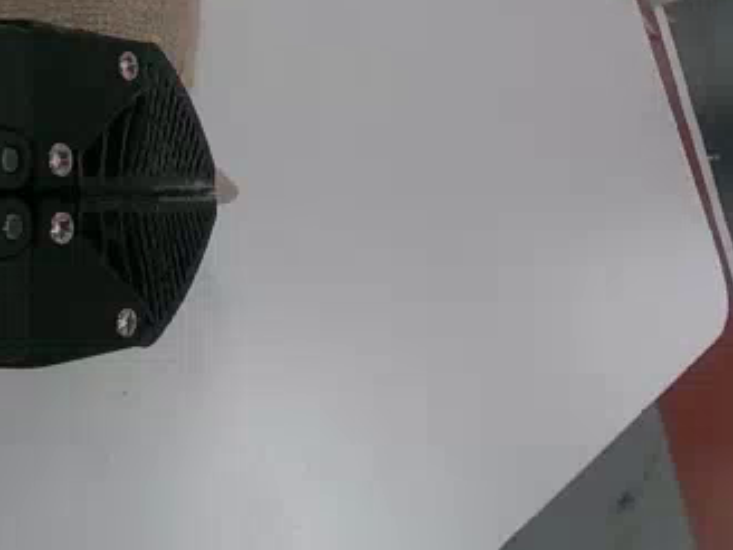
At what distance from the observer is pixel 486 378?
0.337m

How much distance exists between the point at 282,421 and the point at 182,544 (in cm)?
4.4

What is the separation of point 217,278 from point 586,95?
0.269m

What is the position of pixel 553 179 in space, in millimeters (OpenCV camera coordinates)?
(88, -45, 406)

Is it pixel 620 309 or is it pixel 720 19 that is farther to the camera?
pixel 720 19

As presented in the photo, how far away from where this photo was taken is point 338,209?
0.978 feet

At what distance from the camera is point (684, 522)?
2219 mm

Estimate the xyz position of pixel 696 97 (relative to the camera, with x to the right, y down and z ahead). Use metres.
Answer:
(1.195, -0.644, 3.031)

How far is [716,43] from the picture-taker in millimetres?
3362

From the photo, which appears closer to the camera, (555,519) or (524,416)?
(524,416)

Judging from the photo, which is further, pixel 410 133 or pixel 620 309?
pixel 620 309

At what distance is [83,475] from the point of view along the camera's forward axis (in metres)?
0.218

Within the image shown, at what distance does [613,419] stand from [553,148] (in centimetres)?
13.0

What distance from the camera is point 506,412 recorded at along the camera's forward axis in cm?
34.2

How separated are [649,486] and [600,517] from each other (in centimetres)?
25.7

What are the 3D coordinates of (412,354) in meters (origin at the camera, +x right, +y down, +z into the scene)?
(0.017, 0.027, 0.309)

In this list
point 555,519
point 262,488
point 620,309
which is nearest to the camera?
point 262,488

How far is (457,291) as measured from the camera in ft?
1.099

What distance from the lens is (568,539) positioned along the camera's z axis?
1.820m

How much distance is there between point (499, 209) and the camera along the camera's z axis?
0.368 m

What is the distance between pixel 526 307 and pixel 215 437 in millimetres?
163

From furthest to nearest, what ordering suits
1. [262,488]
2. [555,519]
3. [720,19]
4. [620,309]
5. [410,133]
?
[720,19], [555,519], [620,309], [410,133], [262,488]

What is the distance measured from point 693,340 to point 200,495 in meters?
0.333
